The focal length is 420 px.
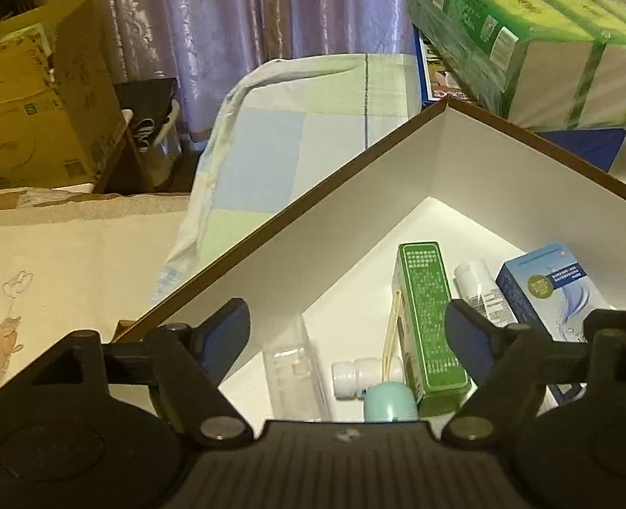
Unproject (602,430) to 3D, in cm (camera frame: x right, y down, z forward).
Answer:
(4.5, 3.0, 5.2)

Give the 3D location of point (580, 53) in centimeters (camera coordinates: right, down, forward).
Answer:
(21.3, -15.6, 26.1)

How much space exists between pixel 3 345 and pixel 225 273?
66.2cm

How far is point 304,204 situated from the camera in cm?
25.1

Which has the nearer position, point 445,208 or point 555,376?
point 555,376

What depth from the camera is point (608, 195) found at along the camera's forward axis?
258 millimetres

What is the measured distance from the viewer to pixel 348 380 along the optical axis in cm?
27.8

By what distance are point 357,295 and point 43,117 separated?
82.6 centimetres

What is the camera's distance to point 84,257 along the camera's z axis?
0.73m

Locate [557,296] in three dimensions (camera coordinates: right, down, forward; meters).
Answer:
(0.182, 0.036, 0.280)

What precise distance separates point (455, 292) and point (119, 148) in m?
1.03

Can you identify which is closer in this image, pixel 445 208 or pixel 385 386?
pixel 385 386

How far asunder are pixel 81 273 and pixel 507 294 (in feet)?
2.31

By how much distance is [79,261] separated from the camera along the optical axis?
0.72 meters

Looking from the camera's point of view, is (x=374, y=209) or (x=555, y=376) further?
(x=374, y=209)

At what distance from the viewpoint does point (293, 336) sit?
1.048ft

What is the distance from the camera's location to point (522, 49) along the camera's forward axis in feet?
0.84

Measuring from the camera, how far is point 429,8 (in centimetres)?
38.2

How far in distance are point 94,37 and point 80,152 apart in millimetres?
284

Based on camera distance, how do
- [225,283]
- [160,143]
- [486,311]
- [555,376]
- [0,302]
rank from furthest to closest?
[160,143]
[0,302]
[486,311]
[225,283]
[555,376]

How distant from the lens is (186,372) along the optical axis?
0.271 ft

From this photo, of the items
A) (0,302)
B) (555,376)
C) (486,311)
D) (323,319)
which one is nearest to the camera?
(555,376)

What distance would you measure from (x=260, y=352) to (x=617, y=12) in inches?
18.82
